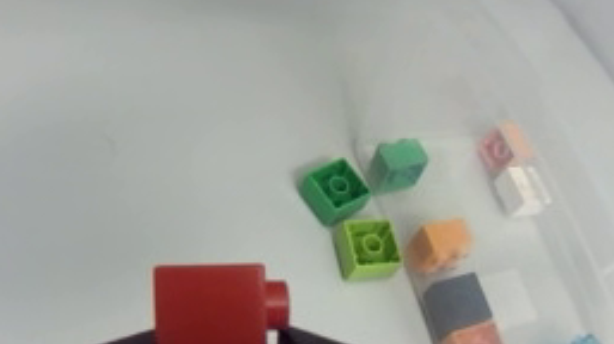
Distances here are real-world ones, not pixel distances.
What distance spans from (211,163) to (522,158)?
0.676 feet

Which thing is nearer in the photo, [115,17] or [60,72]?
[60,72]

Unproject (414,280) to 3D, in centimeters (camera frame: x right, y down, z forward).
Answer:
(6.9, 6.7, 33.4)

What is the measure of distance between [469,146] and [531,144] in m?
0.07

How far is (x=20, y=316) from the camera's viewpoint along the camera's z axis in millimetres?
259

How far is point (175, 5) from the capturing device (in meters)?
0.45

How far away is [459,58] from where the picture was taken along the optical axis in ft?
0.82

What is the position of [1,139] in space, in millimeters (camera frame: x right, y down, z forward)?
(-204, -24, 323)

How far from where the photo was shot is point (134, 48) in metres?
0.41

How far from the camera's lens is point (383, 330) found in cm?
31.3

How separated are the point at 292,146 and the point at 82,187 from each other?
0.480 feet

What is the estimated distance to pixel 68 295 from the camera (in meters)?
0.28

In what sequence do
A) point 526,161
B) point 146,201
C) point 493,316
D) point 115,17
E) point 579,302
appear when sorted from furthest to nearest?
point 115,17 → point 146,201 → point 493,316 → point 526,161 → point 579,302

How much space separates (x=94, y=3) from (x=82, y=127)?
0.480 feet

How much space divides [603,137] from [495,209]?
6.41 inches

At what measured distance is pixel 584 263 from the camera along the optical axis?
188mm

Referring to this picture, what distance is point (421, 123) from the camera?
0.30 metres

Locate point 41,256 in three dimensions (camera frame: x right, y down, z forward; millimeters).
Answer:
(-152, 49, 284)

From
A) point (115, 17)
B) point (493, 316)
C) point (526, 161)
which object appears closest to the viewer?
point (526, 161)

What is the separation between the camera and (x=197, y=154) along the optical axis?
14.04 inches

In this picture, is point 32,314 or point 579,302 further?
point 32,314

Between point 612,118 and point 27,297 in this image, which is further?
point 612,118

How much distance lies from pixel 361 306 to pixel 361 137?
0.408 feet
